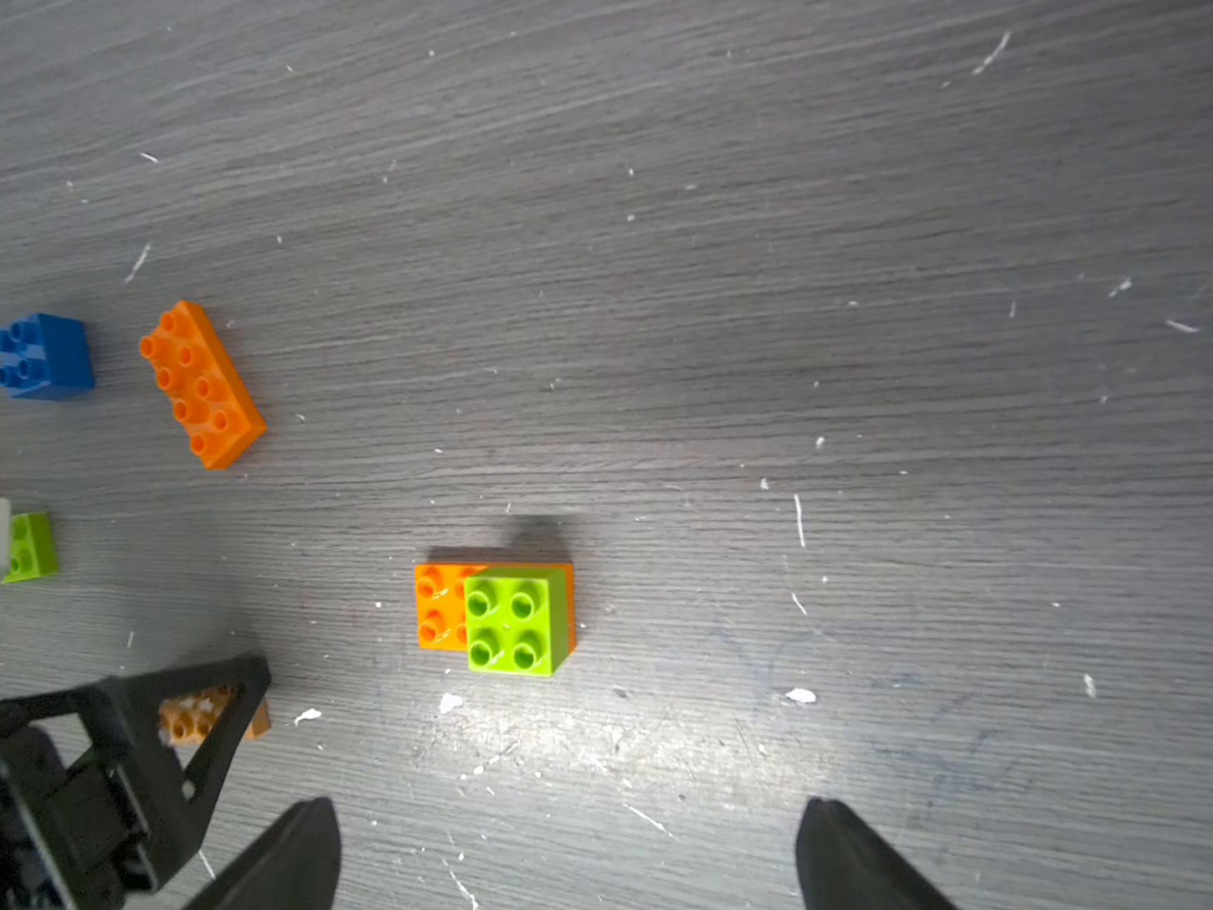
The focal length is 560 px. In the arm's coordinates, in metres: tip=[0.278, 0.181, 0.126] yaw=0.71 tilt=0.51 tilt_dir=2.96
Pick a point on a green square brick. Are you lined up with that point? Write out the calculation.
Green square brick: pixel (516, 601)
Where the gripper would land: (694, 635)
Offset right in the image ≈ -0.056 m
Offset up in the image ≈ 0.014 m
Image right, in the arm's axes = (cos(yaw), sin(yaw)) = (cos(0.71), sin(0.71)) = (0.758, 0.652)
Image up, in the arm's axes = (-sin(yaw), cos(yaw)) = (-0.652, 0.758)
Move = offset right × image right + offset up × image up = -0.056 × (0.758, 0.652) + 0.014 × (-0.652, 0.758) = (-0.052, -0.026) m
Target = tip + move = (0.278, 0.181) + (-0.052, -0.026) = (0.226, 0.155) m
Distance to move = √((-0.052)² + (-0.026)²) = 0.058 m
Lined up (within 0.02 m)? 0.058 ≥ 0.02, so no
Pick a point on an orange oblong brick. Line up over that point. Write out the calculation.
Orange oblong brick: pixel (213, 409)
Where the gripper would land: (694, 635)
Offset right in the image ≈ -0.210 m
Offset up in the image ≈ 0.078 m
Image right, in the arm's axes = (cos(yaw), sin(yaw)) = (cos(0.71), sin(0.71)) = (0.758, 0.652)
Image up, in the arm's axes = (-sin(yaw), cos(yaw)) = (-0.652, 0.758)
Move = offset right × image right + offset up × image up = -0.210 × (0.758, 0.652) + 0.078 × (-0.652, 0.758) = (-0.210, -0.078) m
Target = tip + move = (0.278, 0.181) + (-0.210, -0.078) = (0.068, 0.103) m
Distance to move = √((-0.210)² + (-0.078)²) = 0.224 m
Lined up to begin with (within 0.02 m)? 0.224 ≥ 0.02, so no
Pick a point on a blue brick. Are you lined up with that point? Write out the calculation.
Blue brick: pixel (47, 371)
Where the gripper would land: (694, 635)
Offset right in the image ≈ -0.296 m
Offset up in the image ≈ 0.095 m
Image right, in the arm's axes = (cos(yaw), sin(yaw)) = (cos(0.71), sin(0.71)) = (0.758, 0.652)
Image up, in the arm's axes = (-sin(yaw), cos(yaw)) = (-0.652, 0.758)
Move = offset right × image right + offset up × image up = -0.296 × (0.758, 0.652) + 0.095 × (-0.652, 0.758) = (-0.286, -0.121) m
Target = tip + move = (0.278, 0.181) + (-0.286, -0.121) = (-0.008, 0.060) m
Distance to move = √((-0.286)² + (-0.121)²) = 0.311 m
Lined up (within 0.02 m)? 0.311 ≥ 0.02, so no
